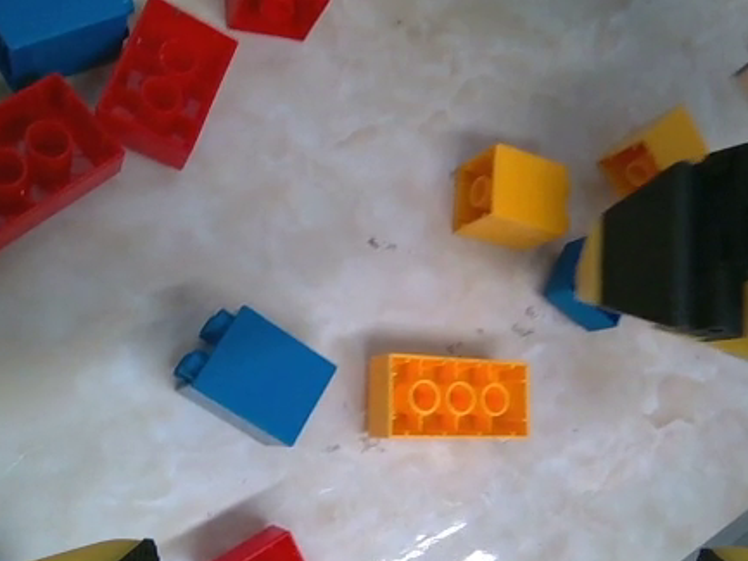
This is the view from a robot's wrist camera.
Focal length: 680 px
Query: Scanning the photo bottom row first and moving up, which gets encountered later, the small blue brick at pixel x=562, y=277 or the orange-yellow brick at pixel x=443, y=397?
Result: the small blue brick
Query: Would the small blue brick at pixel x=562, y=277 mostly fit inside a crop of the image's right half?
Result: yes
Query: If the small blue brick at pixel x=562, y=277 were nudged slightly to the left in the image, would the gap between it and the orange-yellow brick at pixel x=443, y=397 in the photo shrink?
Result: yes
Query: With y growing downward, would a filter keeping objects whose y is greater than the y of the orange-yellow brick at pixel x=443, y=397 keep the small blue brick at pixel x=562, y=277?
Result: no
